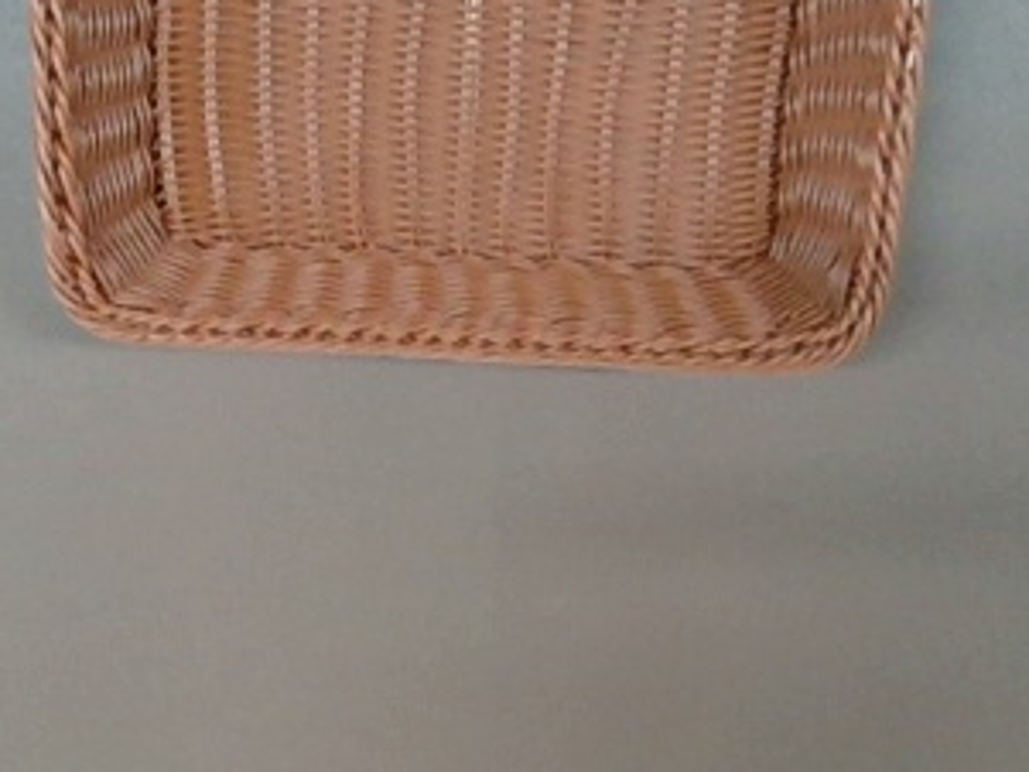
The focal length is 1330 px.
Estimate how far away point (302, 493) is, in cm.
62.9
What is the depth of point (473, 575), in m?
0.640
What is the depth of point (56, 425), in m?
0.620
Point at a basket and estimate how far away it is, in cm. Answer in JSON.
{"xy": [480, 25], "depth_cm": 56.6}
